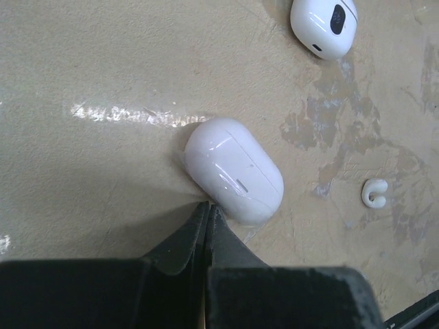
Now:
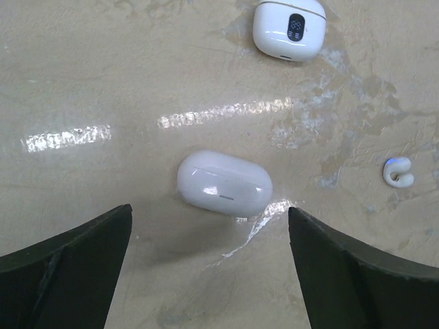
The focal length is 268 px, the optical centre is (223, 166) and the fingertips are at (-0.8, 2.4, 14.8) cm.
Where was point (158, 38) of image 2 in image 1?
out of view
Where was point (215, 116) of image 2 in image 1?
[235, 87]
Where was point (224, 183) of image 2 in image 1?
[247, 167]
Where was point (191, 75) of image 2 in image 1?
[220, 28]
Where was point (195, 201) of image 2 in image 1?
[202, 176]
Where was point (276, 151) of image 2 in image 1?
[286, 145]
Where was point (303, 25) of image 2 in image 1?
[343, 21]
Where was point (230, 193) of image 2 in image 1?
[247, 183]
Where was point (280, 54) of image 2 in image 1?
[313, 43]
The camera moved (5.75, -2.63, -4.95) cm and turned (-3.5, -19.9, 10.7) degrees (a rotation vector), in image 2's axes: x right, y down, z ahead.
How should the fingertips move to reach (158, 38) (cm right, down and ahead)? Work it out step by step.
In image 1: out of view, so can't triangulate
Depth by eye ≈ 18.6 cm
Right of the camera = (x − centre x) × depth / focal length = (158 − 223) × 18.6 / 268 = -4.5 cm
Down from the camera = (y − centre y) × depth / focal length = (38 − 166) × 18.6 / 268 = -8.9 cm
From the fingertips = (right, down, depth) − fingertips = (-4.5, -8.9, 18.6) − (-0.8, 2.4, 14.8) = (-3.7, -11.3, 3.8) cm
Between the fingers? no
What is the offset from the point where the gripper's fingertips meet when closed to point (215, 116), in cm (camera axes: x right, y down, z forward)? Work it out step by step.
In image 1: (235, 87)
Lens distortion: small
With the camera's turn undone = (235, 87) rotated by (3.5, 19.9, -10.7) degrees = (316, 52)
Parallax in x = 316 − 215 = 101 px
Pixels from centre = 316 − 223 = 93 px
Depth = (focal length × move right − pixels from centre × move ahead) / parallax = (268 × 5.75 − 93 × (-4.95)) / 101 = (1541 − (-460.35)) / 101 = 2001.35 / 101 = 19.8 cm
Right of the camera = (x − centre x) × depth / focal length = (215 − 223) × 19.8 / 268 = -0.6 cm
Down from the camera = (y − centre y) × depth / focal length = (116 − 166) × 19.8 / 268 = -3.7 cm
From the fingertips = (right, down, depth) − fingertips = (-0.6, -3.7, 19.8) − (-0.8, 2.4, 14.8) = (0.2, -6.1, 5.0) cm
Between the fingers? no
